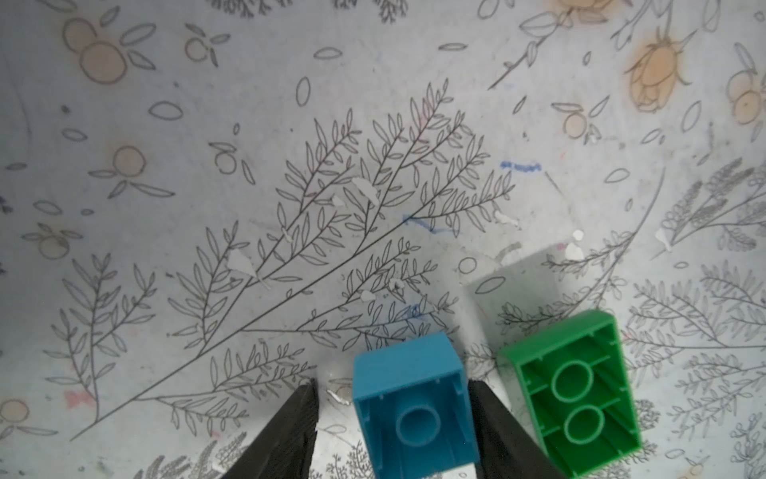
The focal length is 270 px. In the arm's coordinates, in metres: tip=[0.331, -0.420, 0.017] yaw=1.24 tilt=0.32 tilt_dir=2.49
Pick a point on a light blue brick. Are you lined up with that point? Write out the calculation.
Light blue brick: at (411, 398)
Where the gripper would land: (387, 393)
Offset right in the picture ≈ 0.006 m
Offset up in the picture ≈ 0.010 m
Picture right, in the arm's axes = (cos(yaw), sin(yaw)) = (cos(1.24), sin(1.24)) = (0.325, 0.946)
Picture up, in the arm's axes = (-sin(yaw), cos(yaw)) = (-0.946, 0.325)
Move = offset right · picture right + offset up · picture up = 0.006 · (0.325, 0.946) + 0.010 · (-0.946, 0.325) = (-0.008, 0.009) m
New position = tip + move = (0.331, -0.420) + (-0.008, 0.009) = (0.323, -0.411) m
Distance to move = √((-0.008)² + 0.009²) = 0.012 m
Lined up (within 0.02 m)? 0.012 < 0.02, so yes
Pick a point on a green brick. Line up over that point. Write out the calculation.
Green brick: at (575, 385)
Where the gripper would land: (387, 393)
Offset right in the picture ≈ 0.059 m
Offset up in the picture ≈ 0.009 m
Picture right, in the arm's axes = (cos(yaw), sin(yaw)) = (cos(1.24), sin(1.24)) = (0.325, 0.946)
Picture up, in the arm's axes = (-sin(yaw), cos(yaw)) = (-0.946, 0.325)
Move = offset right · picture right + offset up · picture up = 0.059 · (0.325, 0.946) + 0.009 · (-0.946, 0.325) = (0.011, 0.059) m
New position = tip + move = (0.331, -0.420) + (0.011, 0.059) = (0.342, -0.361) m
Distance to move = √(0.011² + 0.059²) = 0.060 m
Lined up to begin with (within 0.02 m)? 0.060 ≥ 0.02, so no
